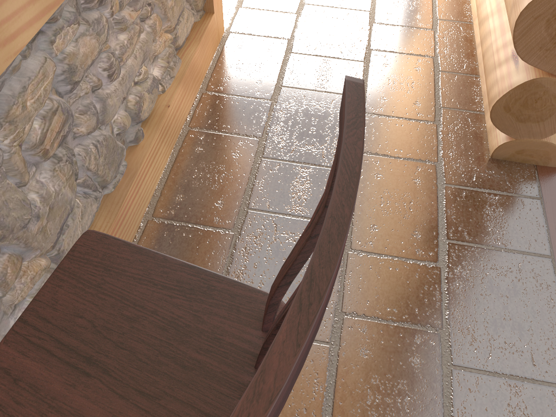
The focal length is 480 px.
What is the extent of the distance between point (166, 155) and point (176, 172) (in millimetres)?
92

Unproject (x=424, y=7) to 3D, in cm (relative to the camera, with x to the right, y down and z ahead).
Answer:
(91, -125, 300)

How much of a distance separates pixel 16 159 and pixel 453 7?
2.75 metres

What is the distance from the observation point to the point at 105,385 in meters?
0.73

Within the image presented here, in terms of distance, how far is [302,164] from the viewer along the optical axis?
2.17 metres

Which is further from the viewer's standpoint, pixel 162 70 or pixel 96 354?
pixel 162 70

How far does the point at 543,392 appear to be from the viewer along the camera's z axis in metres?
1.58

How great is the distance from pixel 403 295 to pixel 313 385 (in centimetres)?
48

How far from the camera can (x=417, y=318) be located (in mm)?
1727

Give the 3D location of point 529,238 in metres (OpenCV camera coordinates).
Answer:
(1.02, 0.12, 1.95)

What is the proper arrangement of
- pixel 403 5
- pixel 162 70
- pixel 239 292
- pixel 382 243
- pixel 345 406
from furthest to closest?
pixel 403 5, pixel 162 70, pixel 382 243, pixel 345 406, pixel 239 292

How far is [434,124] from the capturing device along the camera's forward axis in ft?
7.71

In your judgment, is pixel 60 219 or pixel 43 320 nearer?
pixel 43 320

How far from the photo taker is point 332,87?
2.51 m

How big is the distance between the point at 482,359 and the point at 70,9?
1699 mm

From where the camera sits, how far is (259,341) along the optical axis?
777mm

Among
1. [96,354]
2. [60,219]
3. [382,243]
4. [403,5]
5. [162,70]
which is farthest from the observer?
[403,5]

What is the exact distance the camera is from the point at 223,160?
2.18 meters

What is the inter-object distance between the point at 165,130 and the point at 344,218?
1.84 meters

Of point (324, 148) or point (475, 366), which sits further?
point (324, 148)

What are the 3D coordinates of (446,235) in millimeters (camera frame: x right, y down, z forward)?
(683, 111, 1951)

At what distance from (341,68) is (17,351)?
7.31 ft

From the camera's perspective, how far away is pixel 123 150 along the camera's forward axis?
1779mm
